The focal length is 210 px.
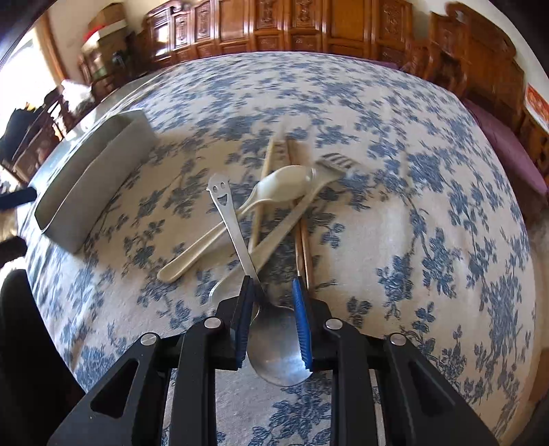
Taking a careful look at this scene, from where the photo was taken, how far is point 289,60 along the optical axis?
1.346 feet

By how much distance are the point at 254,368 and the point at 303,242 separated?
9.1 centimetres

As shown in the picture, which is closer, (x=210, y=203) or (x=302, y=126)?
(x=210, y=203)

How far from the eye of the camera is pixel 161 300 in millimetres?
137

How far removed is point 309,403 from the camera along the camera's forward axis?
95 millimetres

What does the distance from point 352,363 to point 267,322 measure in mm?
75

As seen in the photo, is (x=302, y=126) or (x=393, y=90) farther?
(x=393, y=90)

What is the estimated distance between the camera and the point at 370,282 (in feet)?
0.43

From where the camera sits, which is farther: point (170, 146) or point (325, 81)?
point (325, 81)

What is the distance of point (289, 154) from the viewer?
7.84 inches

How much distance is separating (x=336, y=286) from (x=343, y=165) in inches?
4.13

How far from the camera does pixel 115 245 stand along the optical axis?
0.17 m

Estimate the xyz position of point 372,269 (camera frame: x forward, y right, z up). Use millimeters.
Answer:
(135, 70, -27)

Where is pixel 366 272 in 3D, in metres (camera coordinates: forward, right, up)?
(0.135, 0.065, -0.028)

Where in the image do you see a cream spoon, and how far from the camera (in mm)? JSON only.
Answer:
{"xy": [285, 185], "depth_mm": 153}

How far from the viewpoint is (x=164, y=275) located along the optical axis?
0.14 m

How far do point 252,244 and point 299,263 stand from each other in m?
0.04

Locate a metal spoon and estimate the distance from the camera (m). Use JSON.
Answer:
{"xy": [278, 347], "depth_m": 0.115}

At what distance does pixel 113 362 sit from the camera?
10.9 centimetres

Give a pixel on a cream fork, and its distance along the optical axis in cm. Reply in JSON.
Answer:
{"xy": [329, 165], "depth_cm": 16.8}
